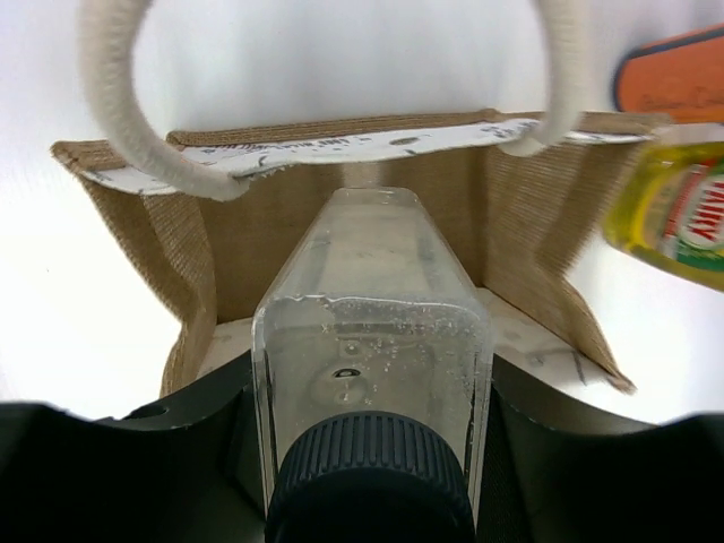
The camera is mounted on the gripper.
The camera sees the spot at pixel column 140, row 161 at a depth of 4.2 inches.
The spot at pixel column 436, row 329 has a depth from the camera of 3.5 inches.
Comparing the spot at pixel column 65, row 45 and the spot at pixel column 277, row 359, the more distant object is the spot at pixel column 65, row 45.
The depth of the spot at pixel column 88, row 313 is 12.0 inches.
